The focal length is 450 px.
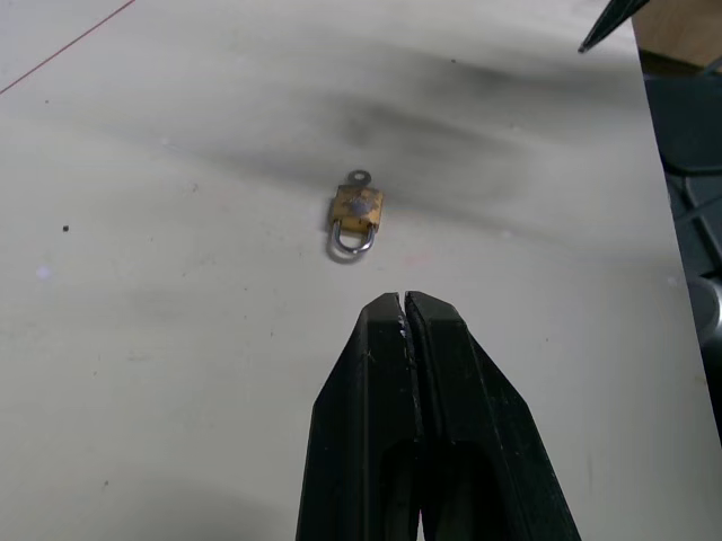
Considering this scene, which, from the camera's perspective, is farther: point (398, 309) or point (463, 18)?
point (463, 18)

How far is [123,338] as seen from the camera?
16.7 centimetres

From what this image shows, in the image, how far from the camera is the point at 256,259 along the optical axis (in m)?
0.196

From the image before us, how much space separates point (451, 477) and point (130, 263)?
17.1 cm

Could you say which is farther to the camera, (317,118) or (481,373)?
(317,118)

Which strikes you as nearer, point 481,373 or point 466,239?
point 481,373

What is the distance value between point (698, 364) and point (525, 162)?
13.5 cm

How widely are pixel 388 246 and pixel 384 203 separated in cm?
2.7

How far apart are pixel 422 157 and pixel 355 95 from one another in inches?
2.59

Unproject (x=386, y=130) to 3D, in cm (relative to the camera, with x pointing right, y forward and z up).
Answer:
(1.5, 26.1, 8.4)

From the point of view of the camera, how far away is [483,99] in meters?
0.293

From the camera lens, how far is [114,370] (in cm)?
16.0

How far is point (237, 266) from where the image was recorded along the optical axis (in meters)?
0.192

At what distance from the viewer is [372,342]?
0.238 ft

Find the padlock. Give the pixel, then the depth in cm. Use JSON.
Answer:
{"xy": [353, 213], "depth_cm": 20.5}

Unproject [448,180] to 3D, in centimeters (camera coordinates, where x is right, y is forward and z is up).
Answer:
(4.7, 24.1, 5.0)

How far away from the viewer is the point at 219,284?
18.6 centimetres

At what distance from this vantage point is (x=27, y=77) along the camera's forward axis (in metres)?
0.256
